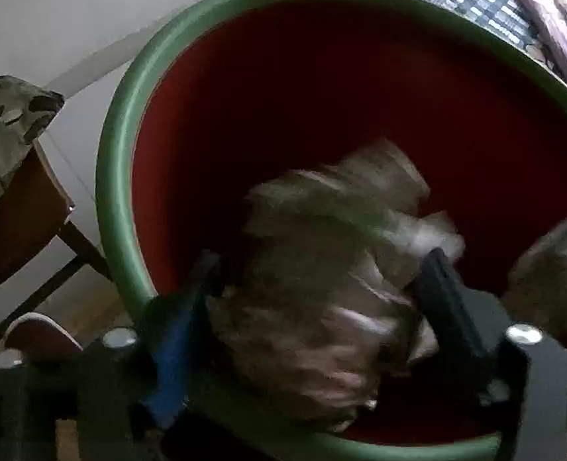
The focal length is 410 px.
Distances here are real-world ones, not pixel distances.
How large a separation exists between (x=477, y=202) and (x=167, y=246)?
190mm

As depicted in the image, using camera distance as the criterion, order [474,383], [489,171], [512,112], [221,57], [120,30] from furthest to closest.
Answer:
[120,30]
[489,171]
[512,112]
[221,57]
[474,383]

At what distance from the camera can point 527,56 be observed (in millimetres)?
193

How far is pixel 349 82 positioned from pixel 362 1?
53 mm

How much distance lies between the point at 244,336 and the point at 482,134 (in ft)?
0.67

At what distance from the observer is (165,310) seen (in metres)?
0.09

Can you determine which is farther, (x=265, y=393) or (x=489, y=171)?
(x=489, y=171)

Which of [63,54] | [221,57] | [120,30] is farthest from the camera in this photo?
[120,30]

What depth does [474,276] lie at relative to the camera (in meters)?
0.24

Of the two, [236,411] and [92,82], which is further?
[92,82]

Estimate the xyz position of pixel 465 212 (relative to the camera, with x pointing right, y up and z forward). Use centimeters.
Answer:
(11.9, 0.9, 25.1)

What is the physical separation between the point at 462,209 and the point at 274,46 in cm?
15.9

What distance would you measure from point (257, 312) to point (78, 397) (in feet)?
0.18

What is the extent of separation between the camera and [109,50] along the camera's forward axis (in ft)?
4.32

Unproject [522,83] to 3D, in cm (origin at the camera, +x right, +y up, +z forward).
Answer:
(14.2, 8.3, 20.0)

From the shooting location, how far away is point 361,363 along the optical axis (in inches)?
4.09

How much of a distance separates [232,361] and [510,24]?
113.6 centimetres

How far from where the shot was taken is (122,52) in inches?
53.89

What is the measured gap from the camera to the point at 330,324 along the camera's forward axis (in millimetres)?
103

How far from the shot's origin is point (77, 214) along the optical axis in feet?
3.60

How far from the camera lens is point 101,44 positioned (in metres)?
1.27

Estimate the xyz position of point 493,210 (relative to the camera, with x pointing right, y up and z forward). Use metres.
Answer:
(0.133, 0.009, 0.236)
